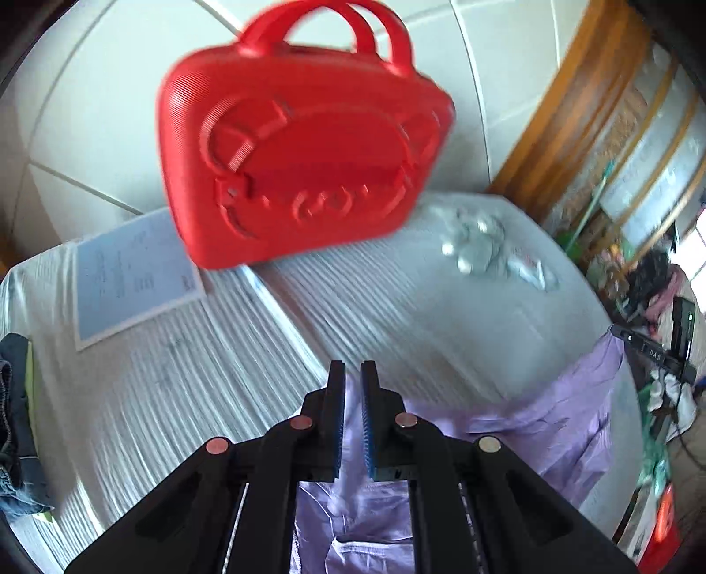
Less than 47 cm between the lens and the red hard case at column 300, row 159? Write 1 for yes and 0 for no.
1
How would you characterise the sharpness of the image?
The image is somewhat soft and blurry, particularly around the red case and the items behind it.
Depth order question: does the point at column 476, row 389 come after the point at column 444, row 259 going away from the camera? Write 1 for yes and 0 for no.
0
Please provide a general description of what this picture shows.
A wrist-mounted or hand-held gripper camera looks across a pale ribbed cover holding a red case with an embossed animal face, a light blue sheet and a purple garment, with clutter visible to the right.
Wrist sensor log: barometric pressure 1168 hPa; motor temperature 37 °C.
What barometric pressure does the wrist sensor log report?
1168 hPa.
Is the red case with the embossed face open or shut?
Shut.
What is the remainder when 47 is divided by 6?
The remainder is 5, since 6 multiplied by 7 is 42.
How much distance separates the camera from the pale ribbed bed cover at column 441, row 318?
Approx. 34.1 cm.
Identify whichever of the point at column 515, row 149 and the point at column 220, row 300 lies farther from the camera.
The point at column 515, row 149.
